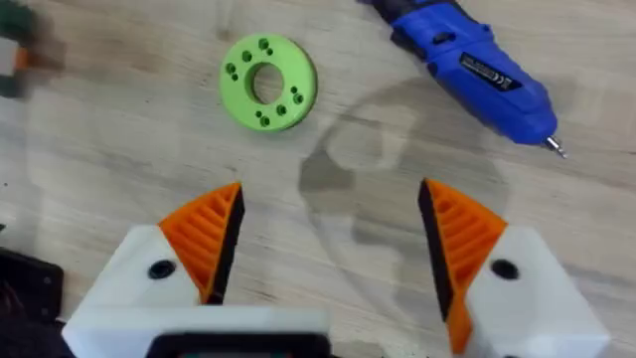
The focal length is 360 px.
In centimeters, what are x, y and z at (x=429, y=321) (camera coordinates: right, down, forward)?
(10.9, 15.0, 36.7)

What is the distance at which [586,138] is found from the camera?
316mm

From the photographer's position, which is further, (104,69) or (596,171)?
(104,69)

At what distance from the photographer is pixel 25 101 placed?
39.8 cm

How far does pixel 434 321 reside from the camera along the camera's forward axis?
366mm

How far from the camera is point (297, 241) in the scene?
0.38 m

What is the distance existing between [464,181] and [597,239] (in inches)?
5.05

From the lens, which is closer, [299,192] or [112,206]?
[299,192]

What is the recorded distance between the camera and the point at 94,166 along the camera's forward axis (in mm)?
398

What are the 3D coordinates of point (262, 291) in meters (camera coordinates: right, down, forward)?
(-0.064, 0.127, 0.391)

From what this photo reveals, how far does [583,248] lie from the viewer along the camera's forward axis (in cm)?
33.1

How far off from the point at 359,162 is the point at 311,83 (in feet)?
0.29

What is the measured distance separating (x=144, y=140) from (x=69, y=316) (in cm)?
24.6

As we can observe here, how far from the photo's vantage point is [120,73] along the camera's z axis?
0.37 meters

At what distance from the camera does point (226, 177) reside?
37.6 centimetres

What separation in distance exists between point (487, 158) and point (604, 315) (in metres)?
0.18

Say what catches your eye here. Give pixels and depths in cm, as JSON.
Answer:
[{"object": "blue screwdriver", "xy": [472, 70], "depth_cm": 28.2}]

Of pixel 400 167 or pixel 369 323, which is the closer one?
pixel 400 167
